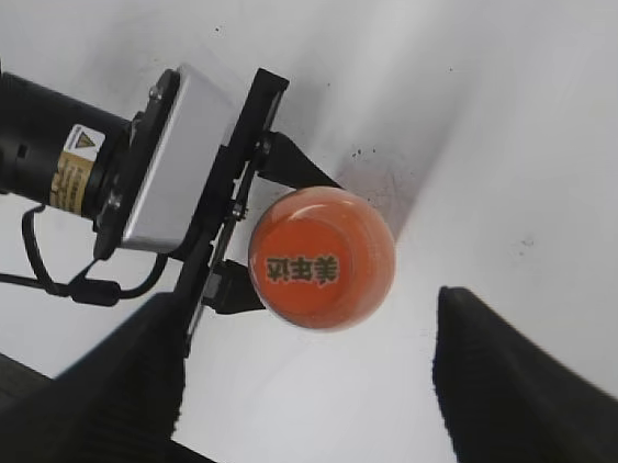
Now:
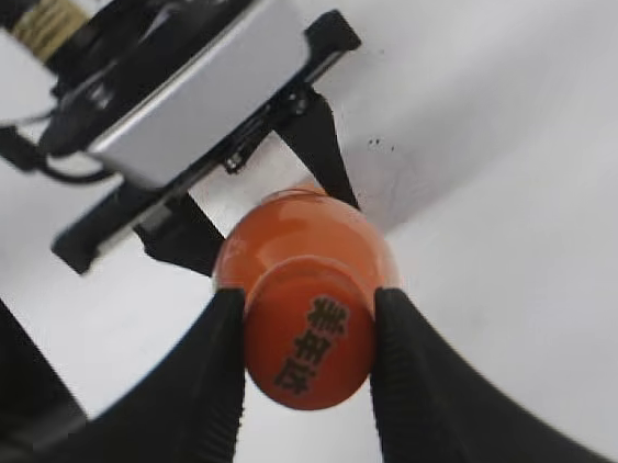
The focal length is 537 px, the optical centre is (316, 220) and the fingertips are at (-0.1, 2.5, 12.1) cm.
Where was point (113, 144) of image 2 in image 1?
[134, 227]
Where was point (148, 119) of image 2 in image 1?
[148, 197]
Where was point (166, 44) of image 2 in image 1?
[139, 145]
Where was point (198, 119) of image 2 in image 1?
[181, 180]
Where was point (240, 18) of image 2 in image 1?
[175, 103]
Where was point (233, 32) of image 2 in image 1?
[173, 114]
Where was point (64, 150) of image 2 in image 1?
[109, 251]
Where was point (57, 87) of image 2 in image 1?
[94, 224]
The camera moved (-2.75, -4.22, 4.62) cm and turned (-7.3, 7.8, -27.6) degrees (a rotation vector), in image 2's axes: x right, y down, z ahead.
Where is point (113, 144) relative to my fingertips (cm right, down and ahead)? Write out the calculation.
Match in image 1: (134, 227)
Lens distortion: small
Without the rotation = (134, 227) rotated by (7.3, -7.8, 27.6) degrees = (83, 49)
Disparity in y = 49 - 144 = -95 px
Pixels from centre = 49 - 220 = -171 px
Depth = (focal length × move down - pixels from centre × move ahead) / disparity = (537 × (-4.22) - (-171) × 4.62) / (-95) = (-2266.14 - (-790.02)) / (-95) = -1476.12 / (-95) = 15.5 cm
Right of the camera = (x - centre x) × depth / focal length = (113 - 316) × 15.5 / 537 = -5.9 cm
Down from the camera = (y - centre y) × depth / focal length = (144 - 220) × 15.5 / 537 = -2.2 cm
Offset = (right, down, depth) - fingertips = (-5.9, -2.2, 15.5) - (-0.1, 2.5, 12.1) = (-5.8, -4.7, 3.4) cm
Is that point where the fingertips would close? no
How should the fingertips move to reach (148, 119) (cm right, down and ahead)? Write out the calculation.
Match in image 1: (148, 197)
Lens distortion: small
Without the rotation = (148, 197) rotated by (7.3, -7.8, 27.6) degrees = (111, 28)
Disparity in y = 28 - 119 = -91 px
Pixels from centre = 28 - 220 = -192 px
Depth = (focal length × move down - pixels from centre × move ahead) / disparity = (537 × (-4.22) - (-192) × 4.62) / (-91) = (-2266.14 - (-887.04)) / (-91) = -1379.1 / (-91) = 15.2 cm
Right of the camera = (x - centre x) × depth / focal length = (148 - 316) × 15.2 / 537 = -4.8 cm
Down from the camera = (y - centre y) × depth / focal length = (119 - 220) × 15.2 / 537 = -2.9 cm
Offset = (right, down, depth) - fingertips = (-4.8, -2.9, 15.2) - (-0.1, 2.5, 12.1) = (-4.7, -5.4, 3.1) cm
Is that point where the fingertips would close? no
